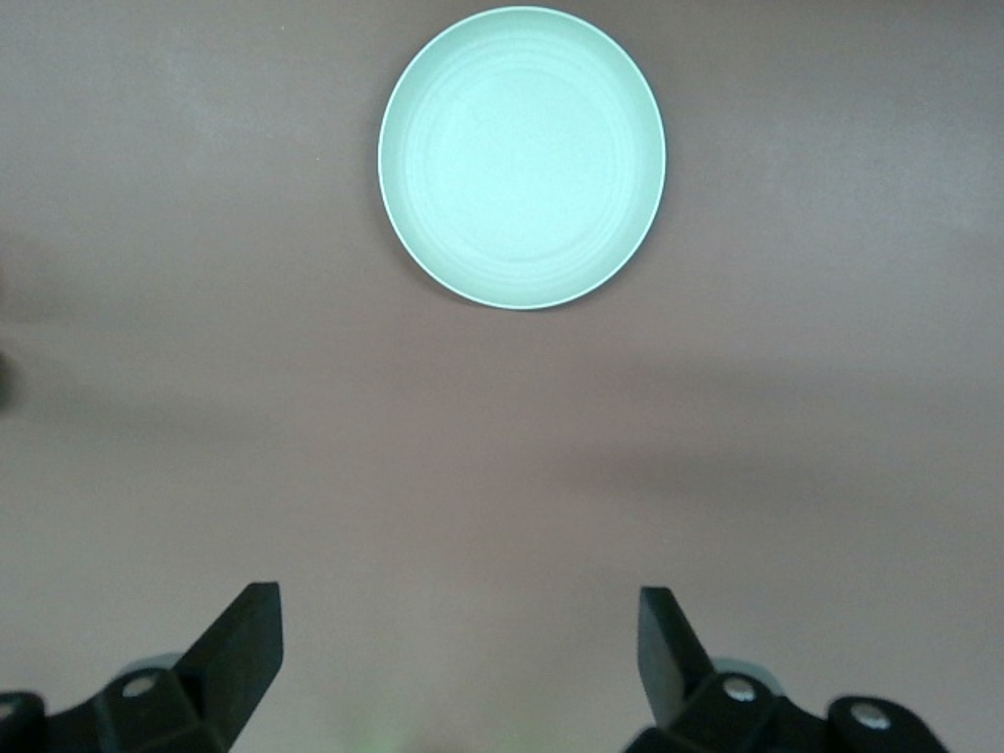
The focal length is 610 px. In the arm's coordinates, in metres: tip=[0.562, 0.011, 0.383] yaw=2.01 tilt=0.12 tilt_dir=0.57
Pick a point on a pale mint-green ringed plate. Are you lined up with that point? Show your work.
Pale mint-green ringed plate: pixel (521, 160)
Spot straight below the gripper: (482, 346)
Error right in the image ≈ 0.036 m
Error up in the image ≈ 0.153 m
Image right, in the arm's axes = (cos(yaw), sin(yaw)) = (cos(2.01), sin(2.01)) = (-0.425, 0.905)
Image up, in the arm's axes = (-sin(yaw), cos(yaw)) = (-0.905, -0.425)
Move = error right * image right + error up * image up = 0.036 * (-0.425, 0.905) + 0.153 * (-0.905, -0.425) = (-0.154, -0.032) m
Target = tip + move = (0.562, 0.011) + (-0.154, -0.032) = (0.408, -0.021) m
Length of the move = sqrt((-0.154)^2 + (-0.032)^2) = 0.157 m
Lined up (within 0.02 m)? 0.157 >= 0.02, so no
